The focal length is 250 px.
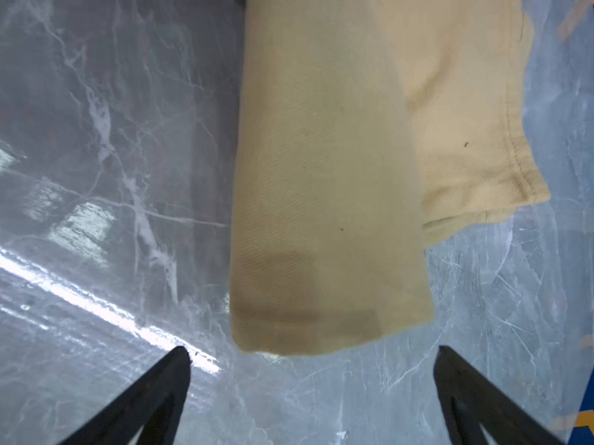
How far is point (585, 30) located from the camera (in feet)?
1.013

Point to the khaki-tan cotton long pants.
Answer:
(325,192)

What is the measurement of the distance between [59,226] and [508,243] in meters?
0.390

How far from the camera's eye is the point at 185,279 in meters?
0.149

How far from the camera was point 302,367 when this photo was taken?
0.184 meters

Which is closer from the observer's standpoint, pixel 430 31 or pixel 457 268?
pixel 430 31

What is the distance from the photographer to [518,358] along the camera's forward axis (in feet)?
1.000

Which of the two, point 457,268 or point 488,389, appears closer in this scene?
point 488,389

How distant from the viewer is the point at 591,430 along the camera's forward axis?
0.412 metres

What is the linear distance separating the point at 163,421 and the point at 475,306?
0.295 metres

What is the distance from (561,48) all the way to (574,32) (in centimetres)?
4.0

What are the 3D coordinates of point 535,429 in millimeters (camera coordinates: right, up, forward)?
(56, -45, 56)

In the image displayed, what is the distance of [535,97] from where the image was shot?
27.3 cm

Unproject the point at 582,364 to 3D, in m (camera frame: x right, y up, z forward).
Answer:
(0.476, -0.221, 0.389)

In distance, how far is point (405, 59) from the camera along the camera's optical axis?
6.97 inches

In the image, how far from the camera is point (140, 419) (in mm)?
74

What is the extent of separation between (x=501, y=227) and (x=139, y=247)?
340 mm

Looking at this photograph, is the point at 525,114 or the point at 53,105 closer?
the point at 53,105
